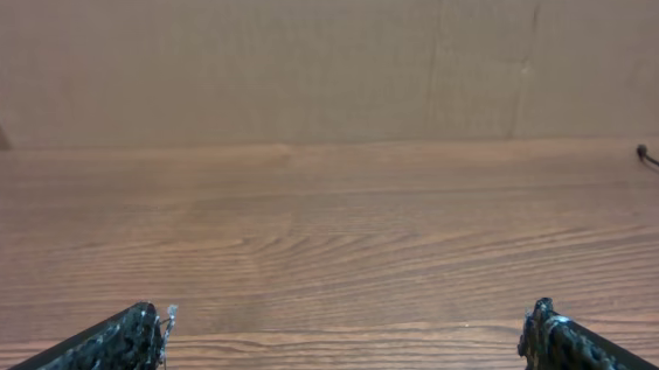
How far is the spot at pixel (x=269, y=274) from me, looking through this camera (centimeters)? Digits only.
35.4
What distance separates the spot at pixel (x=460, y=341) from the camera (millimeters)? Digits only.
282
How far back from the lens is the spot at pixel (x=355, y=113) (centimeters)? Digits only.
60.6
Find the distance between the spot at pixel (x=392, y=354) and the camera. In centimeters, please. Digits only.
27.5
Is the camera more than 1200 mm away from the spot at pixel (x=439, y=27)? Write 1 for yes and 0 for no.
0
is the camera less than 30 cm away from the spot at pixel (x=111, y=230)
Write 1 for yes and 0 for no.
0
